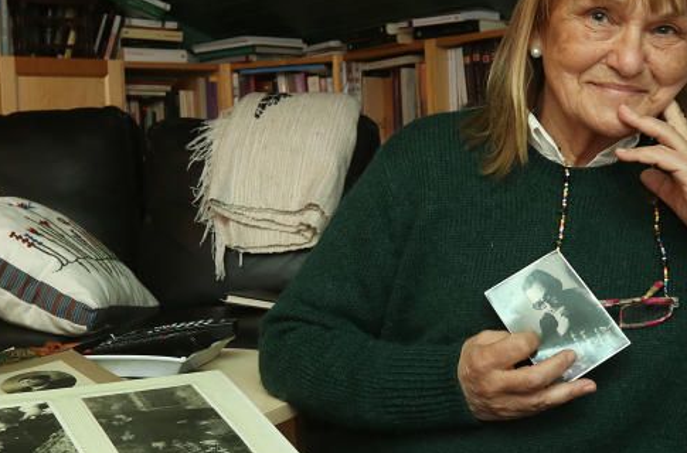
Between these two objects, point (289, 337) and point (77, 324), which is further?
point (77, 324)

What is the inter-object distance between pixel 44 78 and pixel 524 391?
10.0 feet

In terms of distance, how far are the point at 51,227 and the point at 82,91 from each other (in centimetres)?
175

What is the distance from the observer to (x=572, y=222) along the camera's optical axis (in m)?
1.05

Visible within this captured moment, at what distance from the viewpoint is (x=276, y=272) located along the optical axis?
2.16 meters

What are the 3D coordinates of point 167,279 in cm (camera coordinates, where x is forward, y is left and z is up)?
(227, 37, -11)

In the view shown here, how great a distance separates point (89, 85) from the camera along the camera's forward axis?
3.78 meters

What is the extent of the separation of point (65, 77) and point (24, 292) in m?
1.91

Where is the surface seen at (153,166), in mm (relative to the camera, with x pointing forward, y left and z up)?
(2382, 423, 134)

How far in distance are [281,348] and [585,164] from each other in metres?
0.36

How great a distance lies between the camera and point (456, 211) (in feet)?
3.45

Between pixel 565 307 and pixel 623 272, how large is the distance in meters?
0.14

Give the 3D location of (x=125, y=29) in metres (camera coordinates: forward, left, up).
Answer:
(3.95, 0.80, 0.73)

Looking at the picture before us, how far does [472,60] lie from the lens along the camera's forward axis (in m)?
3.55

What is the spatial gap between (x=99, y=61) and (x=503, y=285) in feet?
10.1

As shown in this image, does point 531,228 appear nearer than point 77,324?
Yes

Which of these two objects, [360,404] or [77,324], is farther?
[77,324]

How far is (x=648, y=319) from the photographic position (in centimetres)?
102

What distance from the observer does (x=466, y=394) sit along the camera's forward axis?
929 millimetres

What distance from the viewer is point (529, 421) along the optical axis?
975 millimetres

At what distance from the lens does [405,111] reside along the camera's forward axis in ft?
12.4
